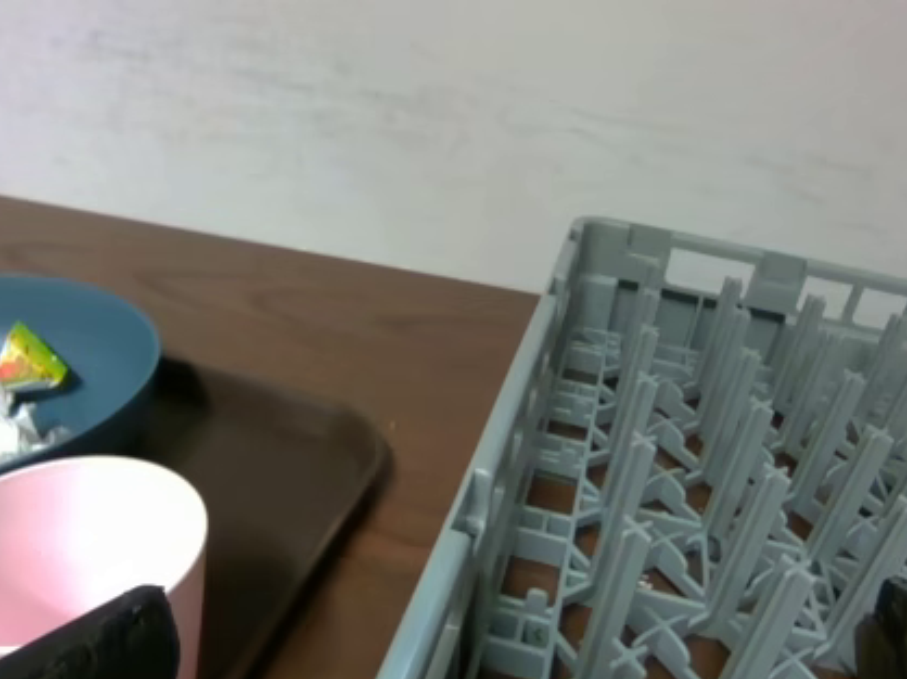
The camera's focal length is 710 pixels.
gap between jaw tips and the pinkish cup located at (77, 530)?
193 mm
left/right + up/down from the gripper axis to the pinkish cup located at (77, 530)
left: 141 mm, then down: 66 mm
